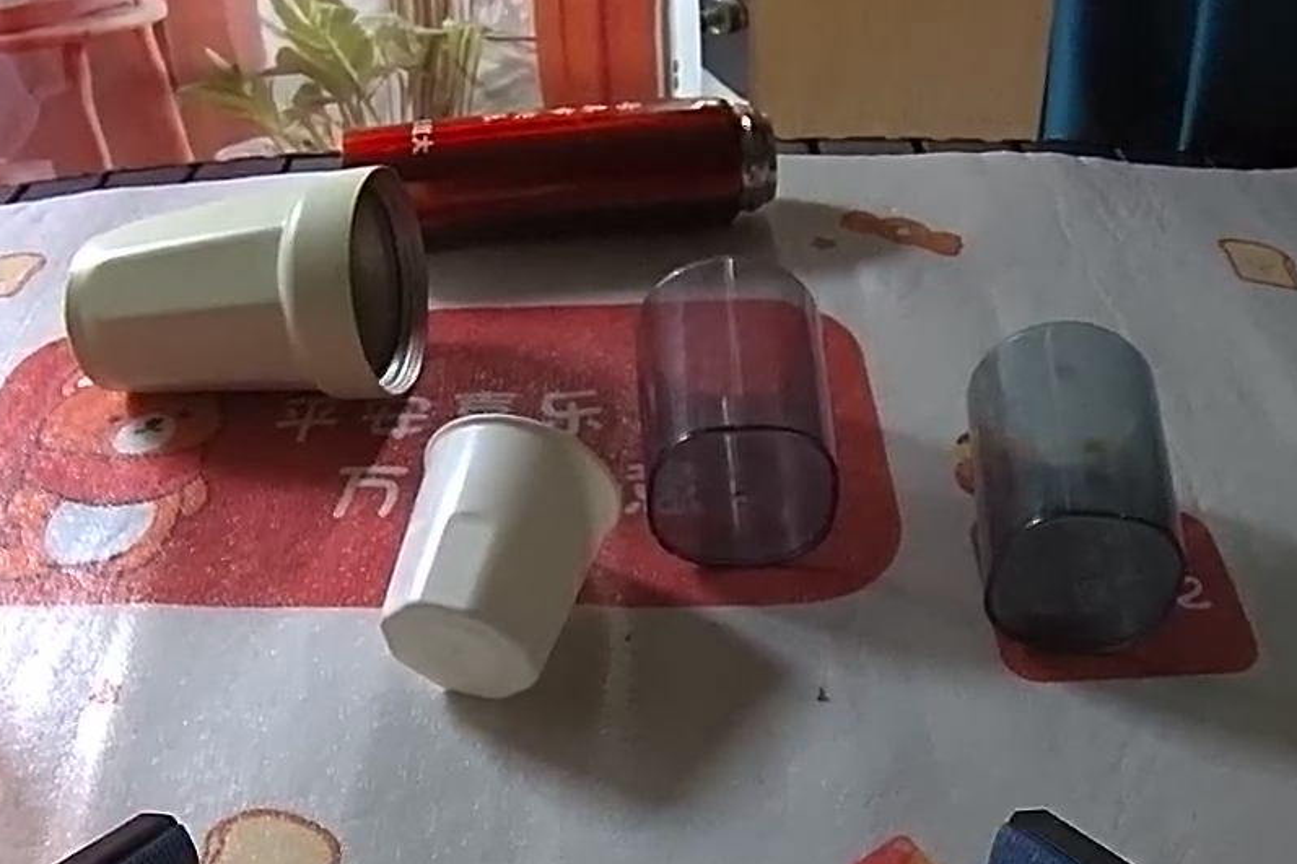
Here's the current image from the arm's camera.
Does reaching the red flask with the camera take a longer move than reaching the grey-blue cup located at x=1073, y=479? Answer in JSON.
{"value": "yes"}
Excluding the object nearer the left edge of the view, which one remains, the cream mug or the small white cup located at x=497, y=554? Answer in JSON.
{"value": "the small white cup"}
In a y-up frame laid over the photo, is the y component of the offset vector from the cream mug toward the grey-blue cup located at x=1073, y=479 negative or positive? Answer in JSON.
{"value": "negative"}
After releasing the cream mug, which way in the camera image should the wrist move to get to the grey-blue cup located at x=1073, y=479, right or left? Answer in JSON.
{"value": "right"}
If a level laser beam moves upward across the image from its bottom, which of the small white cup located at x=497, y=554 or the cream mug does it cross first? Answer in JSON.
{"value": "the small white cup"}
